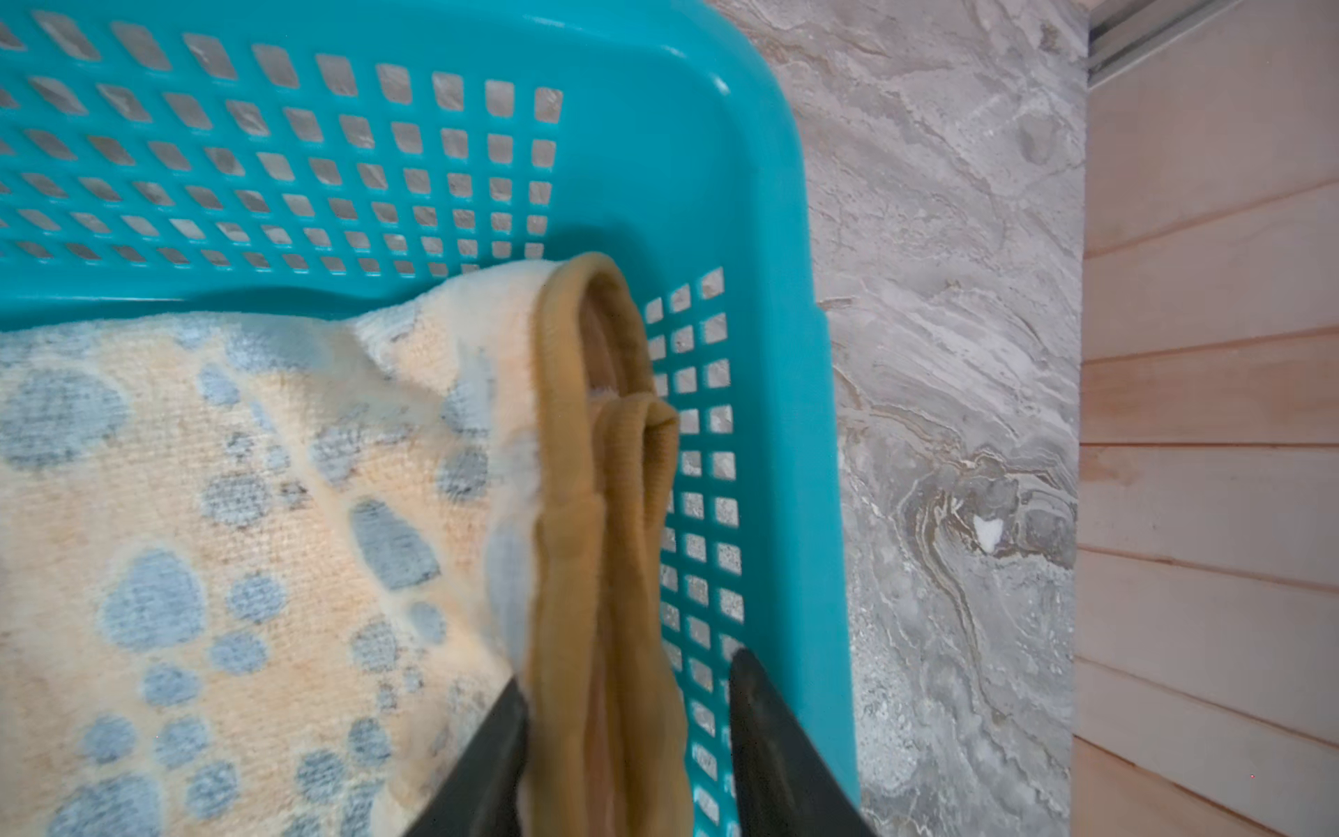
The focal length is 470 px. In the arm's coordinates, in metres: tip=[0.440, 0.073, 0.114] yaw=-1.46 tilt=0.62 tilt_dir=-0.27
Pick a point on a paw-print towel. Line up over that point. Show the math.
Paw-print towel: at (323, 524)
Where the gripper would land: (570, 569)
Error right in the picture ≈ -0.079 m
Error up in the picture ≈ 0.023 m
Picture right, in the arm's axes = (cos(yaw), sin(yaw)) = (cos(-1.46), sin(-1.46)) = (0.111, -0.994)
Picture up, in the arm's axes = (-sin(yaw), cos(yaw)) = (0.994, 0.111)
Move = error right × picture right + error up × picture up = -0.079 × (0.111, -0.994) + 0.023 × (0.994, 0.111) = (0.014, 0.081) m
New position = tip + move = (0.440, 0.073) + (0.014, 0.081) = (0.454, 0.154) m
Distance to move = √(0.014² + 0.081²) = 0.082 m
Lined up before the move (within 0.02 m)? 0.082 ≥ 0.02, so no
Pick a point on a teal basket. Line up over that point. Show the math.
Teal basket: at (253, 155)
Where the gripper would land: (570, 569)
Error right in the picture ≈ -0.086 m
Error up in the picture ≈ 0.108 m
Picture right, in the arm's axes = (cos(yaw), sin(yaw)) = (cos(-1.46), sin(-1.46)) = (0.111, -0.994)
Picture up, in the arm's axes = (-sin(yaw), cos(yaw)) = (0.994, 0.111)
Move = error right × picture right + error up × picture up = -0.086 × (0.111, -0.994) + 0.108 × (0.994, 0.111) = (0.098, 0.097) m
New position = tip + move = (0.440, 0.073) + (0.098, 0.097) = (0.538, 0.170) m
Distance to move = √(0.098² + 0.097²) = 0.138 m
Lined up before the move (within 0.02 m)? 0.138 ≥ 0.02, so no
